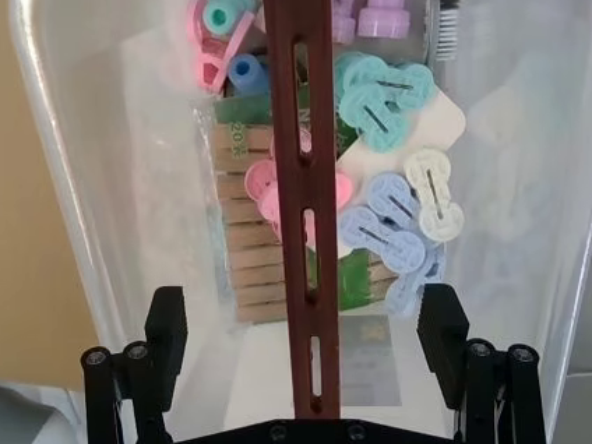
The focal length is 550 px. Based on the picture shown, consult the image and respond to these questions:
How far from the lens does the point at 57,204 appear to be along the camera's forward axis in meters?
0.423

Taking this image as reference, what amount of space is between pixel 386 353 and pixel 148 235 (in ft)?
0.605

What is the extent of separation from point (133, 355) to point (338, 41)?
0.700 feet

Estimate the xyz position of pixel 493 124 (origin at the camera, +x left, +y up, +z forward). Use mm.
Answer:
(-116, 57, 333)

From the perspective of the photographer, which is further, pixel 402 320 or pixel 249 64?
pixel 402 320

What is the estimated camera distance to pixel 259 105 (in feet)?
1.033

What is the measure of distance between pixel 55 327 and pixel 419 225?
13.44 inches

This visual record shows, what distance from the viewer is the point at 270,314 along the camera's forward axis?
0.361 metres

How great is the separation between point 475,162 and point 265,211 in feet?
0.444

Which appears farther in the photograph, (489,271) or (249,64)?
(489,271)

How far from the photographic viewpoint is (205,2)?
29.9 cm

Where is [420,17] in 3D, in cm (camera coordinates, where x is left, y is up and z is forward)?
(-6.7, 11.1, 30.5)

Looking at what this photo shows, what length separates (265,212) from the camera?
303 millimetres

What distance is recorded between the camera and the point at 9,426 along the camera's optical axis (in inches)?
21.10

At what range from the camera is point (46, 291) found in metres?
0.462

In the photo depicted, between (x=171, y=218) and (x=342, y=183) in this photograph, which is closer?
(x=342, y=183)

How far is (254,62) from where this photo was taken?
301 millimetres
